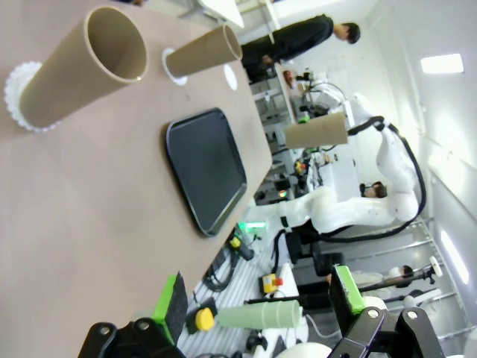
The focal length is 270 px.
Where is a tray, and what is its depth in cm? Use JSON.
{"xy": [206, 168], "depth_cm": 65.1}
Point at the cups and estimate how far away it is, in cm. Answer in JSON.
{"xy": [83, 67], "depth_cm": 18.9}
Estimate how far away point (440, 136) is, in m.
2.991
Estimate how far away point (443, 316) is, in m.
2.306
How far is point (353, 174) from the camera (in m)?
2.464
